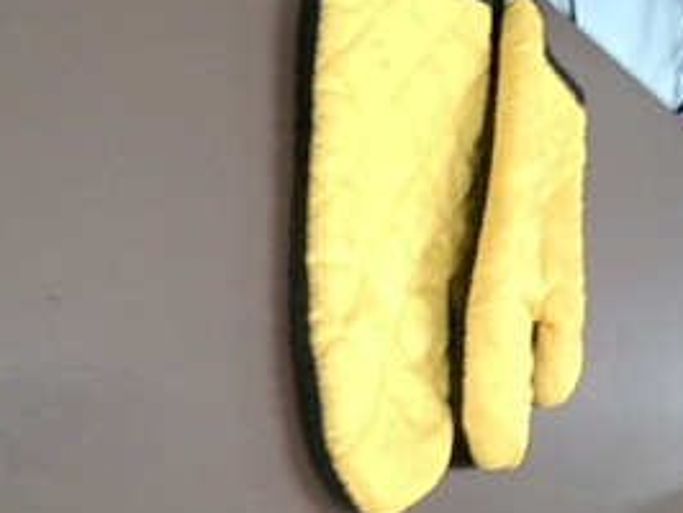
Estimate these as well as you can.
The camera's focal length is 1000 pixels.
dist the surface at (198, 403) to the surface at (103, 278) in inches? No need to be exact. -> 2 in
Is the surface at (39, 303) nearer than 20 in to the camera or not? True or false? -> true
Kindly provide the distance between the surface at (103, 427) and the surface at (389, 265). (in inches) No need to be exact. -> 6 in
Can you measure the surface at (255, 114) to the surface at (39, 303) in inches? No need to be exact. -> 5 in
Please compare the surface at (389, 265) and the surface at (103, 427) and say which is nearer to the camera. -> the surface at (103, 427)
